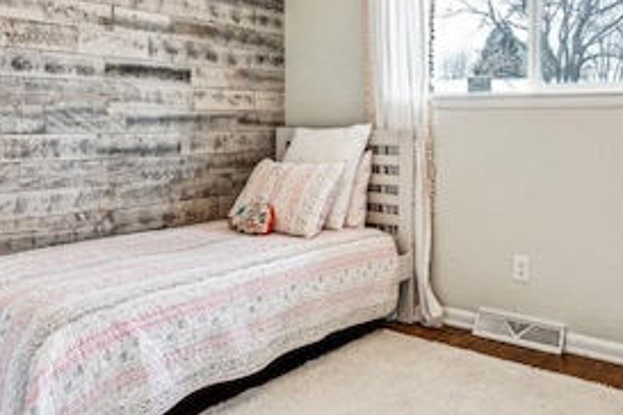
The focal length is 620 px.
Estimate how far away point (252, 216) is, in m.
3.041
